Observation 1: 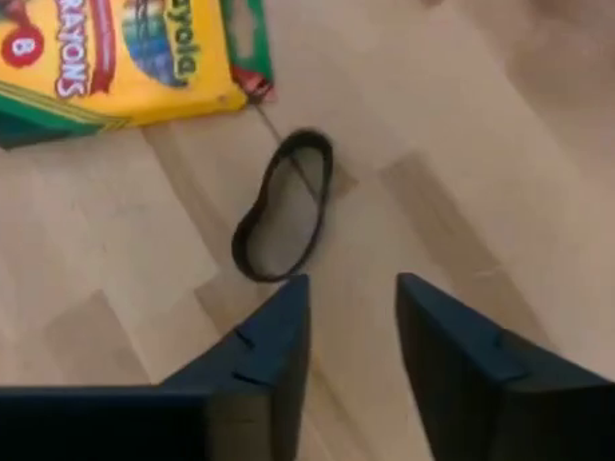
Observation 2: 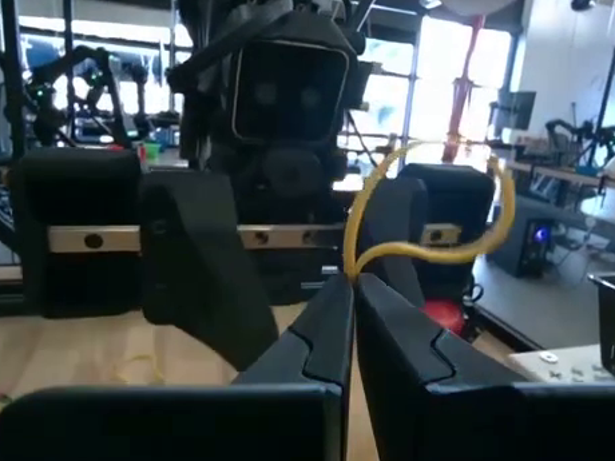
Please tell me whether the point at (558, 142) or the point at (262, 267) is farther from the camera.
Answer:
The point at (558, 142), by depth.
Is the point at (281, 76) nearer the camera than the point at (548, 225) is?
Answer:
Yes
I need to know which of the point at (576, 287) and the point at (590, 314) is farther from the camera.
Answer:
Farther: the point at (576, 287)
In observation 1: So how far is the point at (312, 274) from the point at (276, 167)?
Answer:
Looks like 43 mm.
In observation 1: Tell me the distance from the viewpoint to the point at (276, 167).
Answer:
Estimated at 167 mm.
